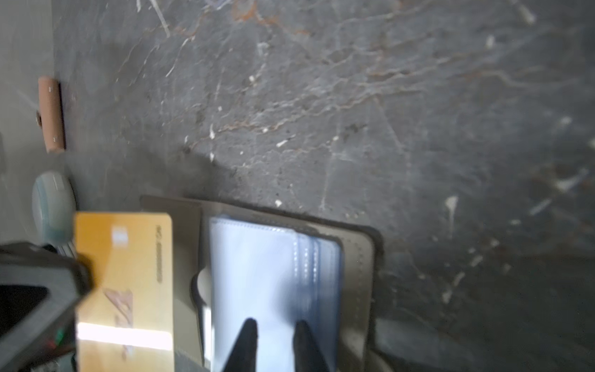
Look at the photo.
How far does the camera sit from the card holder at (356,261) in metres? 0.091 metres
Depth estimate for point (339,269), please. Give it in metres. 0.094 metres
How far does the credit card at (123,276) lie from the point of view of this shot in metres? 0.112 metres
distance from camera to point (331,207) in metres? 0.096 metres
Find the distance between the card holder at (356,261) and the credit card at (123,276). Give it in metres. 0.113 metres
